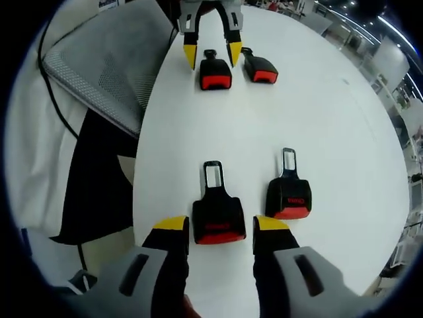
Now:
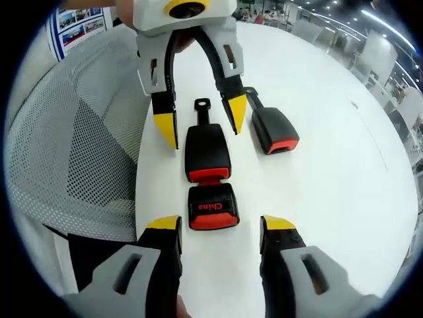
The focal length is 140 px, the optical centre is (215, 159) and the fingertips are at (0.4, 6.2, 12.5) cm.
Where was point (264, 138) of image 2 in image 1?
[251, 71]
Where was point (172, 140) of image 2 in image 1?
[192, 61]
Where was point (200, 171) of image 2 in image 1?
[211, 77]
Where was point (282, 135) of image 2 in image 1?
[264, 68]
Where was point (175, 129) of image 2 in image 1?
[195, 56]
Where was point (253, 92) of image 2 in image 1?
[249, 50]
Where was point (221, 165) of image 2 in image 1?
[225, 74]
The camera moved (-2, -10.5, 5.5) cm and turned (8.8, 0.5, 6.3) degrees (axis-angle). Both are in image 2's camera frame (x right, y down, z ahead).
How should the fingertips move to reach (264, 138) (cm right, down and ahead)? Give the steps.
Same point in image 1: (251, 71)
Lens distortion: too large to triangulate
Depth by eye ≈ 18.5 cm
Right of the camera ≈ 6.7 cm
Down from the camera ≈ -3.0 cm
From the fingertips = (right, down, depth) - fingertips = (6.7, -3.0, 18.5) - (0.4, 6.2, 12.5) = (6.3, -9.2, 6.0) cm
Is that point where the fingertips would close? no
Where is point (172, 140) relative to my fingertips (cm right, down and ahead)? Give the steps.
Same point in image 1: (192, 61)
Lens distortion: too large to triangulate
Depth by eye ≈ 15.0 cm
Right of the camera ≈ -4.8 cm
Down from the camera ≈ -2.2 cm
From the fingertips = (right, down, depth) - fingertips = (-4.8, -2.2, 15.0) - (0.4, 6.2, 12.5) = (-5.2, -8.4, 2.5) cm
Is that point where the fingertips would close? no
